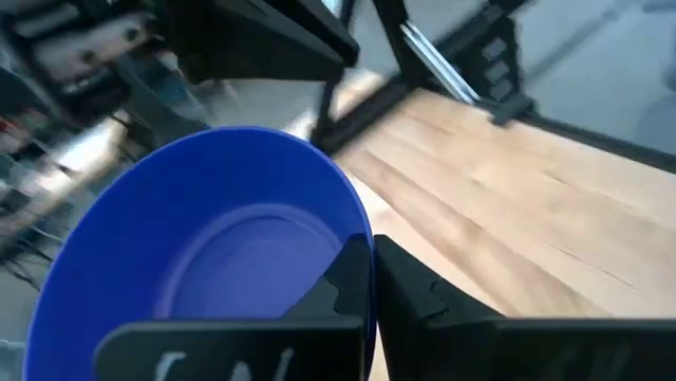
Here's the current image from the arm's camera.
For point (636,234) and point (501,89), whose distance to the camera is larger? For point (636,234) versus point (501,89), the deeper object is point (501,89).
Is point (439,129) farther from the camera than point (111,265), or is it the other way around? Between point (439,129) and point (111,265), the object deeper in the scene is point (439,129).
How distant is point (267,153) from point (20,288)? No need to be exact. distance from point (20,288) to point (267,153) is roughly 358 cm
